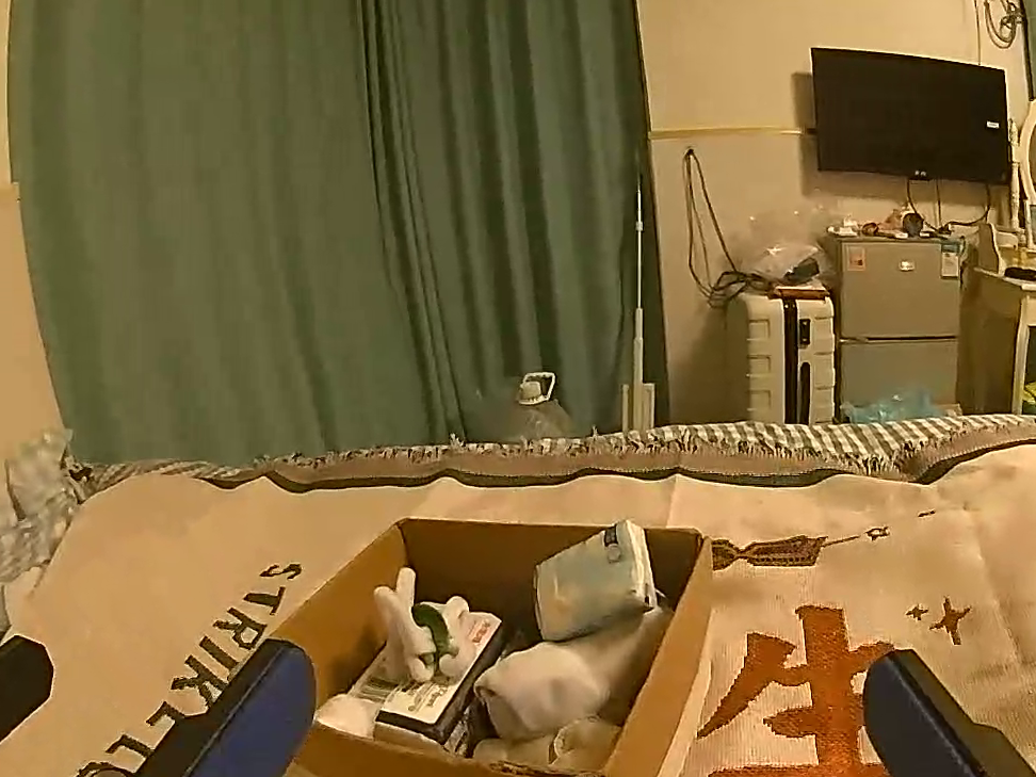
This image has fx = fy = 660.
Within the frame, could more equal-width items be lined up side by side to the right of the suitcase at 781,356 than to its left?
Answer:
no
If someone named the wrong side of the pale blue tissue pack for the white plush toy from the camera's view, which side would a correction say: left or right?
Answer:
left
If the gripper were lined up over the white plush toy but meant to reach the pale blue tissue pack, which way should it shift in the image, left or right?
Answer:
right
